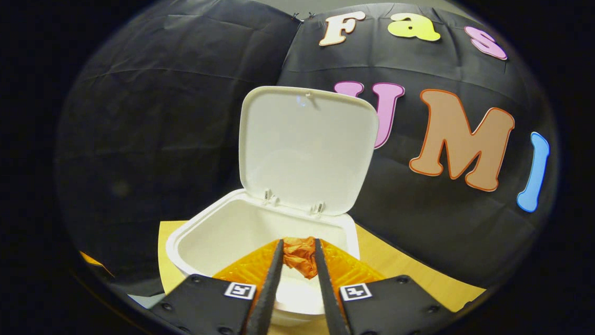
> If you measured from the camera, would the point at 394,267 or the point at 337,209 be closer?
The point at 337,209.
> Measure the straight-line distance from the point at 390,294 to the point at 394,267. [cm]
55.4 cm.
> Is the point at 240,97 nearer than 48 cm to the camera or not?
No.
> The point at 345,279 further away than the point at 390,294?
Yes.
